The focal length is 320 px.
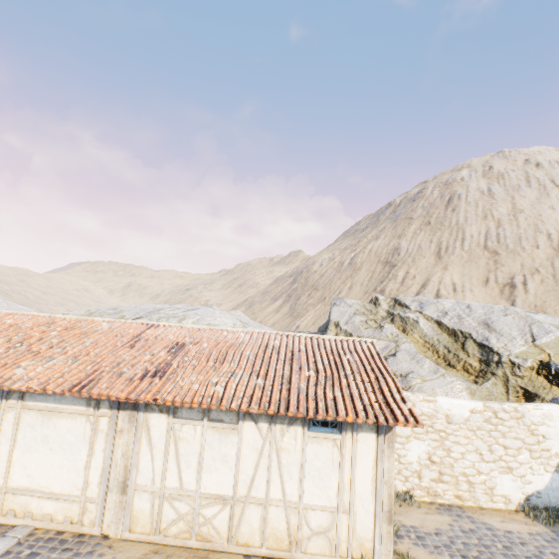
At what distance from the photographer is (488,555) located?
701 centimetres

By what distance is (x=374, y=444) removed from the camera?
669 centimetres

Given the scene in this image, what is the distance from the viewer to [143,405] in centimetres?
700

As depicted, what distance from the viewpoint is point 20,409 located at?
7155 mm

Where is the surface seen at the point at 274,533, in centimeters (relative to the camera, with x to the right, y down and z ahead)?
(-11, 528, 649)

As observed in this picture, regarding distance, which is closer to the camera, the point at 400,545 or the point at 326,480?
the point at 326,480

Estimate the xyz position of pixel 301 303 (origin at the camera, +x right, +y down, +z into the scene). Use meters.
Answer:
(3.63, 4.08, 51.66)

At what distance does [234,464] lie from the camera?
266 inches

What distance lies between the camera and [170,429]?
22.6 ft

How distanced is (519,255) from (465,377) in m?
35.0

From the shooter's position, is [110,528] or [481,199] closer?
[110,528]

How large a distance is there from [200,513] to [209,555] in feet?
2.45

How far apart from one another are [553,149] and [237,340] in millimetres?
87753

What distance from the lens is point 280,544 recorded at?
645cm

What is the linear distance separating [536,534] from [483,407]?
10.1ft

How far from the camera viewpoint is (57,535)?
654cm

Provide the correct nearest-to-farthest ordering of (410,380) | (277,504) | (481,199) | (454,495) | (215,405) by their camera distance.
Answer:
(215,405) → (277,504) → (454,495) → (410,380) → (481,199)

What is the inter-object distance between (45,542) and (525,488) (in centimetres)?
1231

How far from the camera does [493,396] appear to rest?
11.8 meters

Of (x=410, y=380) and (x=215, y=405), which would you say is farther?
(x=410, y=380)

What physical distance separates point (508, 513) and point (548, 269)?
118ft

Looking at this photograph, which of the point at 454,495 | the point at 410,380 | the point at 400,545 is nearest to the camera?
the point at 400,545

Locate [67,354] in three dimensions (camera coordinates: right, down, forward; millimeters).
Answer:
(-5322, 1900, 7921)
